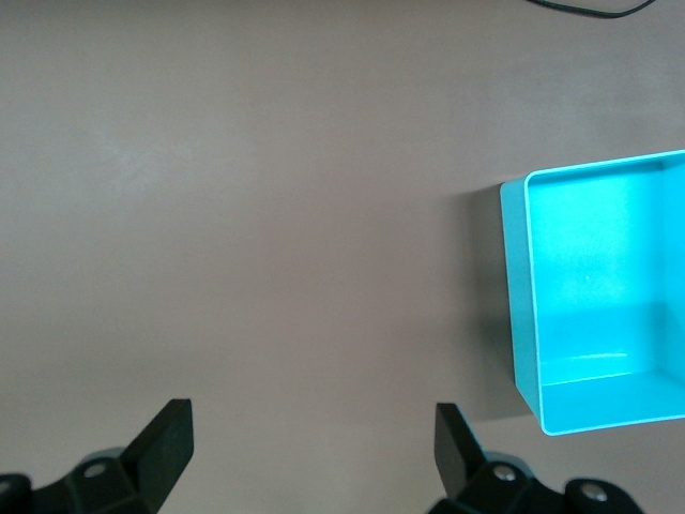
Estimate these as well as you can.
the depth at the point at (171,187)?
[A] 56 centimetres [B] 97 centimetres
A

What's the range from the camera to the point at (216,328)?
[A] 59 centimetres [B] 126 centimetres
A

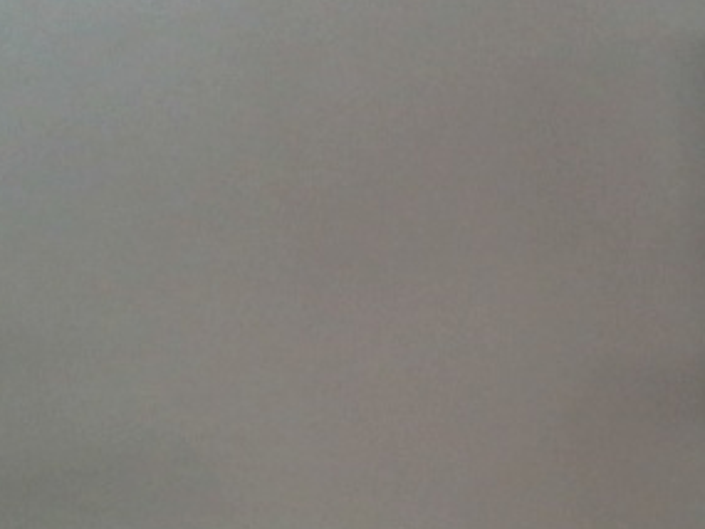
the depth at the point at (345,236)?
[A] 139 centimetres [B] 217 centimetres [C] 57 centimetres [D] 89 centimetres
C

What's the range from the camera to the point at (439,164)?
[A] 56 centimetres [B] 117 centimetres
A

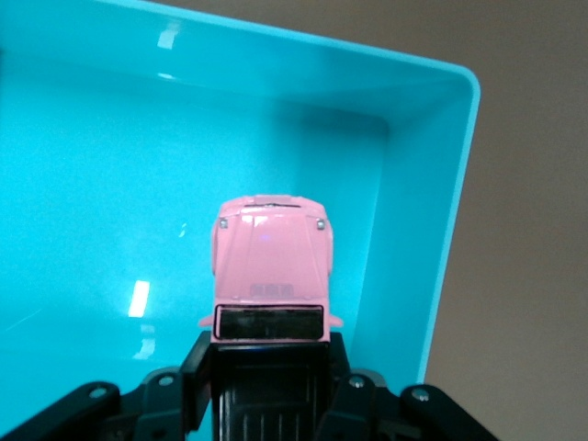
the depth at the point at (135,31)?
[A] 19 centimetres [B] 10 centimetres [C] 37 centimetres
A

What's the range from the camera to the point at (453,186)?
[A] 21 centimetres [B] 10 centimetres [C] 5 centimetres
A

